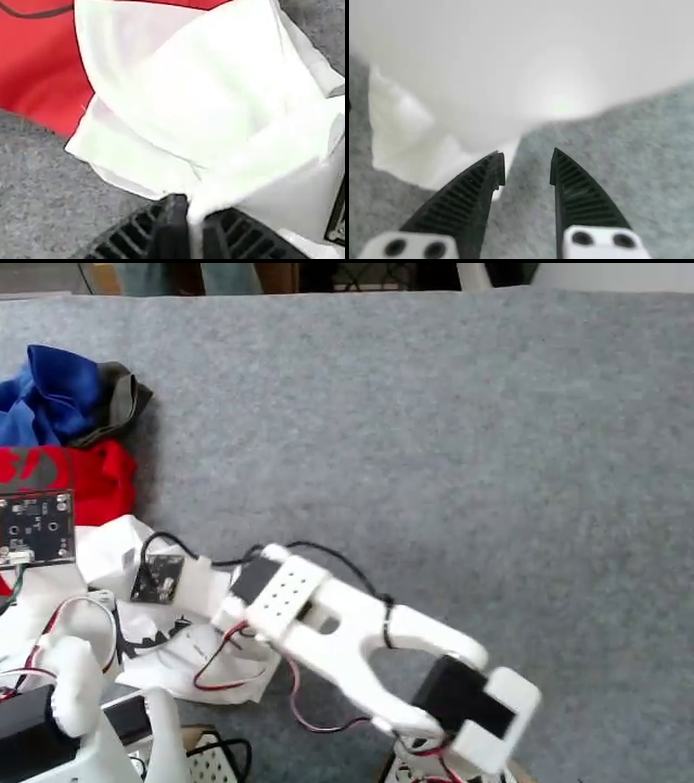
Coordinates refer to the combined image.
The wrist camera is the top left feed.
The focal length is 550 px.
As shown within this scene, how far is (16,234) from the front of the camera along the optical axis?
0.993 ft

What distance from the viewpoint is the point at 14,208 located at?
306mm

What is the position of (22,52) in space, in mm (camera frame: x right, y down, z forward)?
(-70, -36, 268)

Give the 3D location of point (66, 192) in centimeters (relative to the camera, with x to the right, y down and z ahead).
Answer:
(-5.6, 3.3, 30.1)

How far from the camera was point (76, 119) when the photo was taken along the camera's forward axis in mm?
280

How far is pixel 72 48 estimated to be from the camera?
26.3 centimetres

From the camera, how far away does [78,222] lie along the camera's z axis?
29.6 centimetres

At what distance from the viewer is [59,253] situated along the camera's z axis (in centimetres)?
29.5

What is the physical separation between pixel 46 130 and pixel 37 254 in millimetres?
66

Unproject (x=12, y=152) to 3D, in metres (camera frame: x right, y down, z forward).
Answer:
(-0.087, 0.012, 0.312)

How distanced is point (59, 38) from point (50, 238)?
0.107m

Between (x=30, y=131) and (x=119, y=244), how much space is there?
0.687 feet

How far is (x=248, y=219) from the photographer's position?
120 millimetres

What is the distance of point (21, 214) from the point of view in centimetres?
30.4

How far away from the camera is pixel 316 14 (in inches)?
11.34

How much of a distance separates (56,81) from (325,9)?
145 mm
